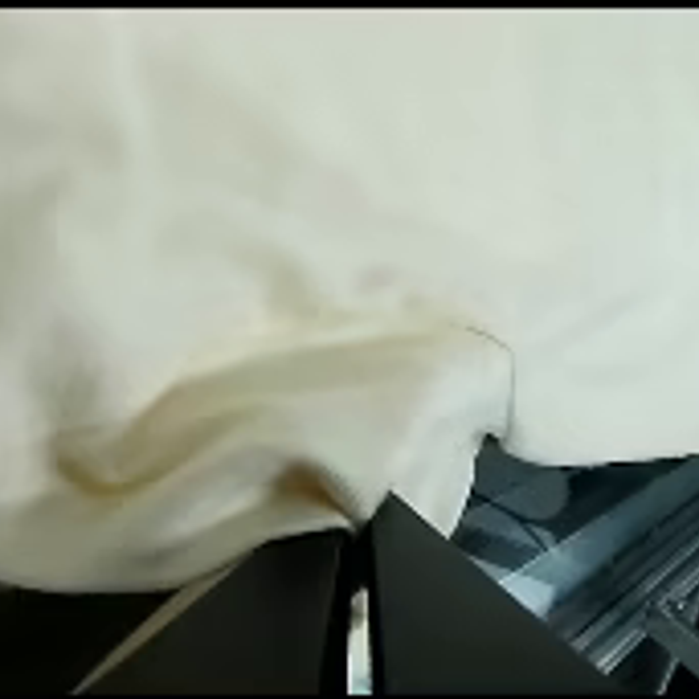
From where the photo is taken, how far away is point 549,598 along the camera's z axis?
45.9 centimetres

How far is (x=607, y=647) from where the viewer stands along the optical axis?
21.33 inches

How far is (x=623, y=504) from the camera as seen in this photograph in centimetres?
50.2

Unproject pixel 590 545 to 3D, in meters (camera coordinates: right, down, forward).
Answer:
(0.119, 0.097, 0.482)

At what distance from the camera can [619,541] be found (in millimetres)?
532

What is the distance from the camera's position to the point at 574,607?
1.707 feet

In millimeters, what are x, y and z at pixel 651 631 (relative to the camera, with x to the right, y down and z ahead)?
(178, 166, 573)

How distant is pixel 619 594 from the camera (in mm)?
576

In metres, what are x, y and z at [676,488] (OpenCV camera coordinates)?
(0.198, 0.084, 0.592)

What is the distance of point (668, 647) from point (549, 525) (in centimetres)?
18.4

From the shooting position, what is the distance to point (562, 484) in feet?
1.453

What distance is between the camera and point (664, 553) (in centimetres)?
62.8

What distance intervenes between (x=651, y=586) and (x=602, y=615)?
0.062 m

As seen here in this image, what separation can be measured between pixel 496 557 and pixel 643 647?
244mm

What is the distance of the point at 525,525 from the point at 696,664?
206 millimetres

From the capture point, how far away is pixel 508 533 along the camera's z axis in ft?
1.341
